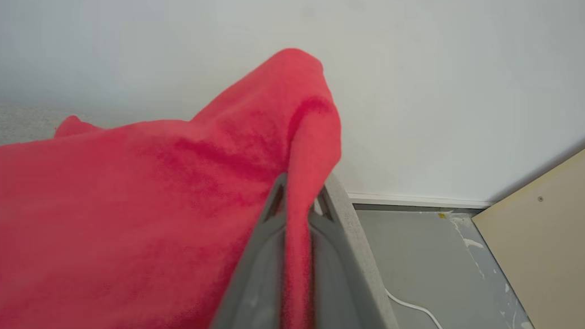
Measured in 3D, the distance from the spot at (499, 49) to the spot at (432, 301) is 0.524 m.
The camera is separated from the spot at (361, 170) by 0.503 m.
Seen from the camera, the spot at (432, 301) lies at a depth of 0.588 m.
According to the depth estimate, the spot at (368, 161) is 0.488 m from the camera.
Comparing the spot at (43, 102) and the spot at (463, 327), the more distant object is the spot at (463, 327).
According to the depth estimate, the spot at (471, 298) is 0.618 m from the camera.
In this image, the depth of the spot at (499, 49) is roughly 0.352 m.
